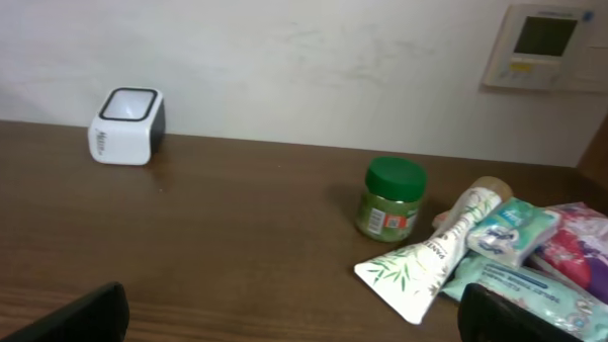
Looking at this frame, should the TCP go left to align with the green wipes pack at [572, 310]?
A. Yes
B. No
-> B
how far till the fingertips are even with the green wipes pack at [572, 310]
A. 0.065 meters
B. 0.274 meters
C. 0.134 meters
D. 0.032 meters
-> C
